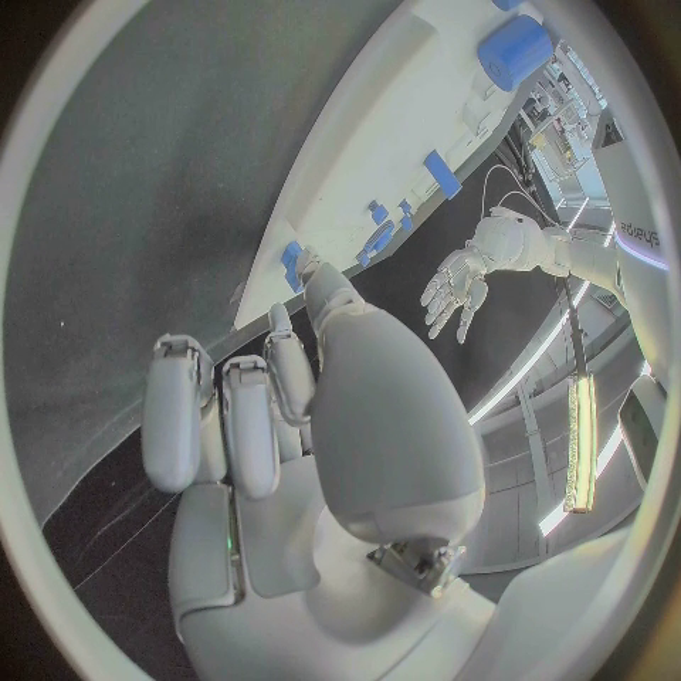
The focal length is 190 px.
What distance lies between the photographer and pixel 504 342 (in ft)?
3.261

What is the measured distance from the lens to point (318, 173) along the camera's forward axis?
0.076m

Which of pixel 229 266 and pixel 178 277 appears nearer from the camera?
pixel 178 277

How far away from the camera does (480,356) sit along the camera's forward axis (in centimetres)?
105.3

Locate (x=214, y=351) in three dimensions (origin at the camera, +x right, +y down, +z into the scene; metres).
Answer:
(-0.133, 0.010, 0.189)

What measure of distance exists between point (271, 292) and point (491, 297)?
127.2cm

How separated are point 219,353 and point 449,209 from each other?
89.6 centimetres

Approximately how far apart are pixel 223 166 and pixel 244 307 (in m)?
0.116

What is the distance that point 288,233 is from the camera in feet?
0.388

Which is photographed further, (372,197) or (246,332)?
(246,332)

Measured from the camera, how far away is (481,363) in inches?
41.90

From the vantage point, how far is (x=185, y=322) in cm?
10.5

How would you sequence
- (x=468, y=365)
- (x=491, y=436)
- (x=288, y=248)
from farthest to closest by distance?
(x=491, y=436)
(x=468, y=365)
(x=288, y=248)

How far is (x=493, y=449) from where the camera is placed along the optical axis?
2.162 metres

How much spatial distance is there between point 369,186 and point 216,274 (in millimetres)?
107

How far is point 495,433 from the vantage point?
2.228 meters

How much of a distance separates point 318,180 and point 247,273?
0.076 m

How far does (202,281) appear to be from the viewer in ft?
0.303

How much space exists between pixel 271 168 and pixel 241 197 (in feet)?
0.056

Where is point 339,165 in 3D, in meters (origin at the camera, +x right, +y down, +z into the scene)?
(0.003, -0.064, 0.074)

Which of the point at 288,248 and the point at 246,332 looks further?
the point at 246,332

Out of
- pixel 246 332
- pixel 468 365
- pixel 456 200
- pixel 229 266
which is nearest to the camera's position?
pixel 229 266

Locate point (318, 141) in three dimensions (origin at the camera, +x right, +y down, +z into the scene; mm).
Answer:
(-7, -71, 68)
